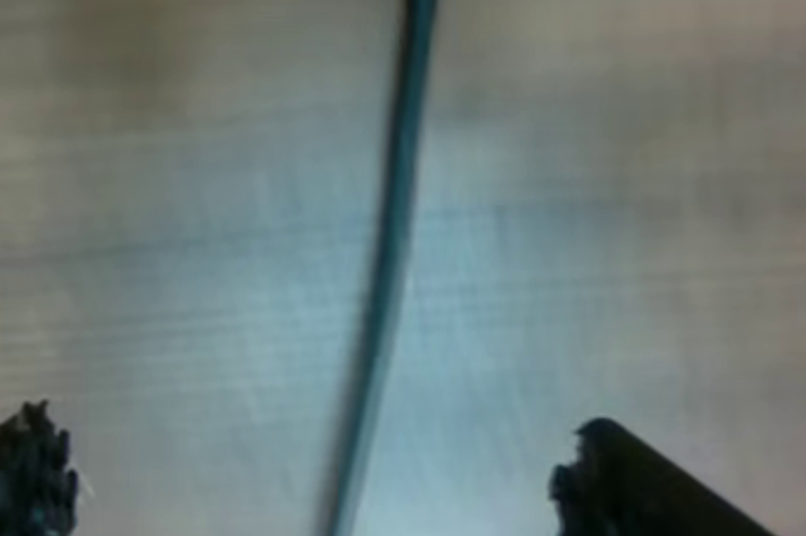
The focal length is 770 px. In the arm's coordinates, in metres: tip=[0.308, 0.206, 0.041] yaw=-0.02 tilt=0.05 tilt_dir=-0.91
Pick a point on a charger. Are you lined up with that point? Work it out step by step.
Charger: at (395, 157)
Spot straight below the gripper: (323, 250)
Error right in the image ≈ 0.013 m
Error up in the image ≈ 0.018 m
Image right, in the arm's axes = (cos(yaw), sin(yaw)) = (cos(-0.02), sin(-0.02)) = (1.000, -0.020)
Image up, in the arm's axes = (-sin(yaw), cos(yaw)) = (0.020, 1.000)
Move = error right × image right + error up × image up = 0.013 × (1.000, -0.020) + 0.018 × (0.020, 1.000) = (0.013, 0.018) m
New position = tip + move = (0.308, 0.206) + (0.013, 0.018) = (0.321, 0.224) m
Distance to move = √(0.013² + 0.018²) = 0.022 m
Lined up (within 0.02 m)? 0.022 ≥ 0.02, so no
